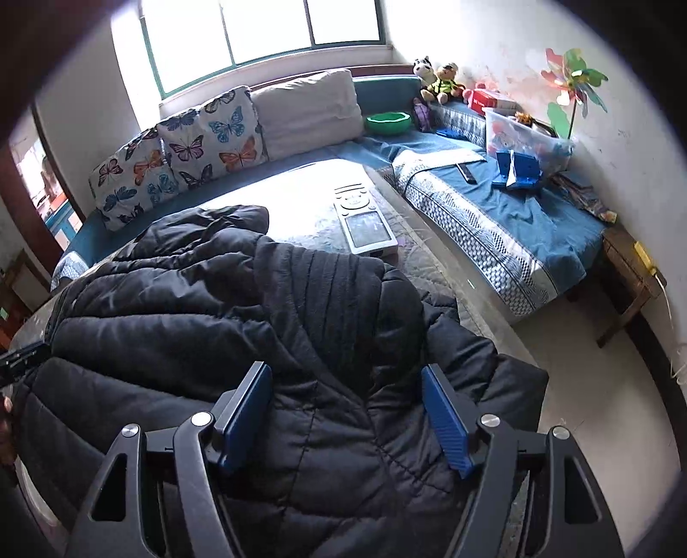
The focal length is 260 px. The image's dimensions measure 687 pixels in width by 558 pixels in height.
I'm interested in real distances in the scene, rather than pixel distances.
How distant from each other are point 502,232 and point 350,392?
2.189ft

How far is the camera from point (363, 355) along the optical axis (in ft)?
0.363

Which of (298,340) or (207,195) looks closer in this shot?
(298,340)

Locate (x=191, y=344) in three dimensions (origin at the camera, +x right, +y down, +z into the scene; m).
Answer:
(-0.071, 0.022, 0.106)

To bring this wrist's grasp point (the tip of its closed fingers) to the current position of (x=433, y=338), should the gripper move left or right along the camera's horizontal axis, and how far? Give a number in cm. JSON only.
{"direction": "right", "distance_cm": 3.8}

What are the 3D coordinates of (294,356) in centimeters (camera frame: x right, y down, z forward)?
(-2.2, 2.6, 11.1)

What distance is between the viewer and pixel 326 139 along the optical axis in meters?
1.223

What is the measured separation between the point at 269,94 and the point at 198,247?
51.52 inches

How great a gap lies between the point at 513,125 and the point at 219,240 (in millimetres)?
1059

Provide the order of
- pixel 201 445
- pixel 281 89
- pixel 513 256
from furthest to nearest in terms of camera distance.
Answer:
pixel 281 89
pixel 513 256
pixel 201 445

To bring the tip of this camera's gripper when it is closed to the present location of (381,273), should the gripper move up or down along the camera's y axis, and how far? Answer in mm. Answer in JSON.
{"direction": "up", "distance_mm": 48}

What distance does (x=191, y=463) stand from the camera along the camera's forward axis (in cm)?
4.9

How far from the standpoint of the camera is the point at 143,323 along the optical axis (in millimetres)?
108

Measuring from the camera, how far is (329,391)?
4.14 inches

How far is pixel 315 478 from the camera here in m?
0.080

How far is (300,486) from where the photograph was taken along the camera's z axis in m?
0.078

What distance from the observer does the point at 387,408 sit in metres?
0.103

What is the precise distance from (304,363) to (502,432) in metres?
0.081

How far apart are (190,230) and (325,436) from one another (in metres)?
0.164

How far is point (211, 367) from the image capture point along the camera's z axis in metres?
0.105

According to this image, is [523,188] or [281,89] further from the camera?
[281,89]

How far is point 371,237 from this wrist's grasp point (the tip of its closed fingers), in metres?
0.124

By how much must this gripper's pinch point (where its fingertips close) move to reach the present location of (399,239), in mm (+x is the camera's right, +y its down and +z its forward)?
(45, -86, 92)

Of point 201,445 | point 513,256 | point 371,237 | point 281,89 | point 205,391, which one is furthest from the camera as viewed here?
point 281,89

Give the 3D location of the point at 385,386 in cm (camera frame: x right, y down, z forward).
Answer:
(1.7, 3.9, 10.7)

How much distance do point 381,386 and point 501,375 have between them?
0.054m

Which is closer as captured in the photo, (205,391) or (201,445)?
(201,445)
